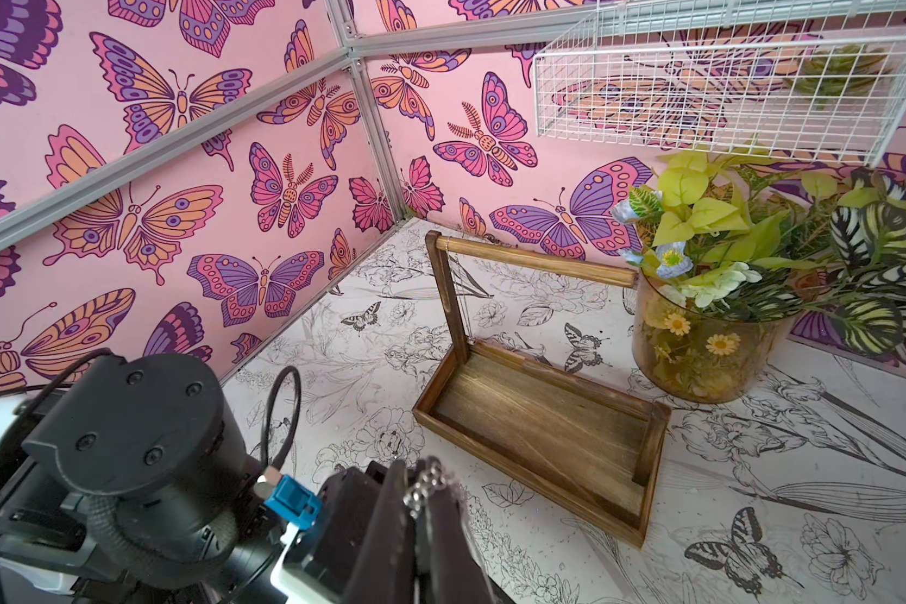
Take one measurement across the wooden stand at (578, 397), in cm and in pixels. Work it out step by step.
Real size ≈ 32.1 cm
Edges: (436, 369), (669, 415)
Size in the image = √((669 − 436)² + (415 − 369)²) = 237 px
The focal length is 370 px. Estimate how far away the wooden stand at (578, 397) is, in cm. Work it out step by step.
Depth = focal length × real size / size in the image = 370 × 32.1 / 237 = 50.1 cm
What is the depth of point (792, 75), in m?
0.39
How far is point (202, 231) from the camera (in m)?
0.70
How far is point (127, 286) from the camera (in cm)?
63.4
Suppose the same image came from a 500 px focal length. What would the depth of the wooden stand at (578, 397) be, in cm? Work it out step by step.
Depth = focal length × real size / size in the image = 500 × 32.1 / 237 = 67.7 cm
